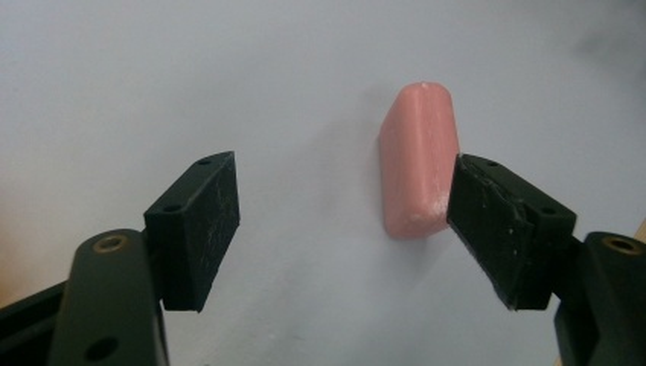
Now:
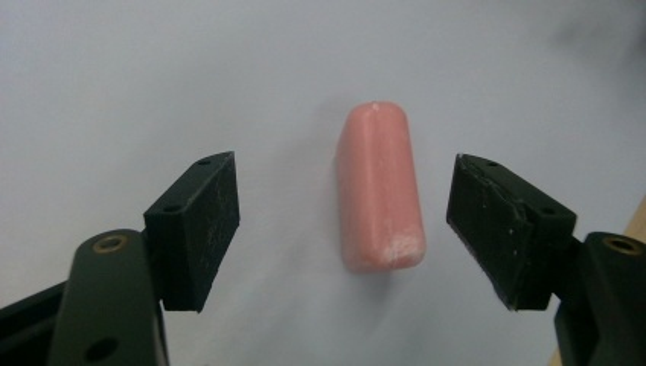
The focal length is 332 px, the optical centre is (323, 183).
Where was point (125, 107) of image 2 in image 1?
[193, 84]
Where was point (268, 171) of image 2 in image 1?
[318, 146]
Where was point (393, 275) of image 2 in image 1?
[429, 244]
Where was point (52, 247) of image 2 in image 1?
[127, 199]
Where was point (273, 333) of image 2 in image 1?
[320, 287]
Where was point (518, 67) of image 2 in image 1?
[544, 70]
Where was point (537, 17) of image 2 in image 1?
[561, 27]
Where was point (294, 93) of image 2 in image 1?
[342, 81]
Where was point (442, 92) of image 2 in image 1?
[474, 87]
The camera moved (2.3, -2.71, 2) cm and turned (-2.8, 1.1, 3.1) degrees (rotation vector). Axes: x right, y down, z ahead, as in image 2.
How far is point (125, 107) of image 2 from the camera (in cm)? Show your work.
Match in image 1: (193, 84)
Lens distortion: small
With the camera's turn undone = (193, 84) rotated by (2.8, -1.1, -3.1) degrees = (178, 73)
Disparity in x = 178 - 125 = 53 px
Pixels from centre = 178 - 323 = -145 px
Depth = (focal length * move right - pixels from centre * move ahead) / disparity = (332 * 2.3 - (-145) * 2) / 53 = (763.6 - (-290)) / 53 = 1053.6 / 53 = 19.9 cm
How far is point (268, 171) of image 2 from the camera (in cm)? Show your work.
Match in image 1: (318, 146)
Lens distortion: small
With the camera's turn undone = (318, 146) rotated by (2.8, -1.1, -3.1) degrees = (309, 130)
Disparity in x = 309 - 268 = 41 px
Pixels from centre = 309 - 323 = -14 px
Depth = (focal length * move right - pixels from centre * move ahead) / disparity = (332 * 2.3 - (-14) * 2) / 41 = (763.6 - (-28)) / 41 = 791.6 / 41 = 19.3 cm
